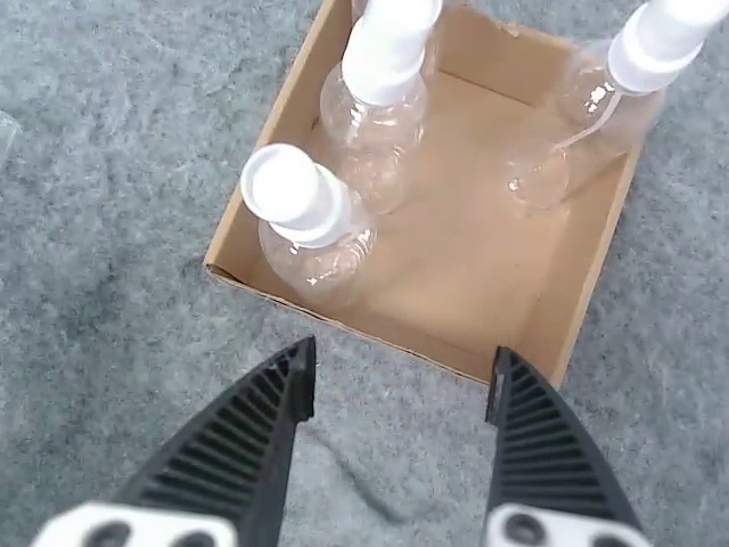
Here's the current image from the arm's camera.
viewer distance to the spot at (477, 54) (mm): 285
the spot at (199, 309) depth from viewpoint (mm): 276
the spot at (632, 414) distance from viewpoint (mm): 274
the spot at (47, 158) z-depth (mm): 295
